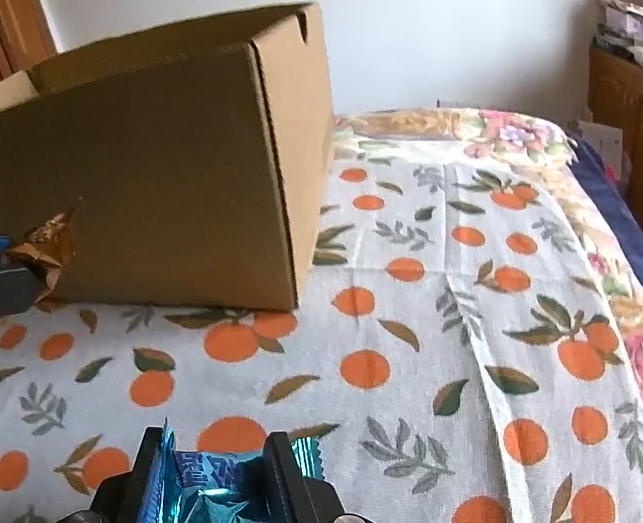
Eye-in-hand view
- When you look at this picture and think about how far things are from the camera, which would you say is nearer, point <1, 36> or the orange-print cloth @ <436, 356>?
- The orange-print cloth @ <436, 356> is closer.
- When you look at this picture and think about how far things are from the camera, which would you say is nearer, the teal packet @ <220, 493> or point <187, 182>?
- The teal packet @ <220, 493> is closer.
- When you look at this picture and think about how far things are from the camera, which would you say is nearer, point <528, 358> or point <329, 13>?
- Point <528, 358> is closer.
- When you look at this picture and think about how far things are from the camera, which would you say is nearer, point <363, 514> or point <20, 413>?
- Point <363, 514> is closer.
